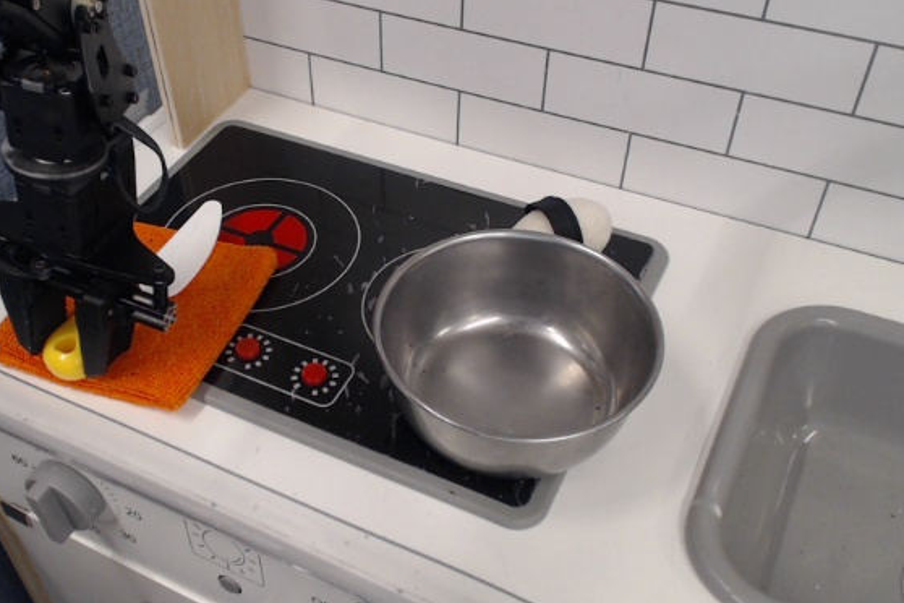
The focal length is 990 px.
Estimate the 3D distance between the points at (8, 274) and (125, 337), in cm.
6.0
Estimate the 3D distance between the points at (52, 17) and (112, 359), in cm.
17.4
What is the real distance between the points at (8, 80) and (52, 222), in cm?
6.2
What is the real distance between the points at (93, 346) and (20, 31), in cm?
14.5
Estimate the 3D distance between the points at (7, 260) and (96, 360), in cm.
5.8
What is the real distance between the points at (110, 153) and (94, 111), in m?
0.034
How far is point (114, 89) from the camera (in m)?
0.383
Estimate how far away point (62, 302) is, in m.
0.464
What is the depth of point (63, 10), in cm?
33.4
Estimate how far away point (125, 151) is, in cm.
41.5
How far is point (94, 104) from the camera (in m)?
0.369
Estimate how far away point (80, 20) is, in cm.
34.2
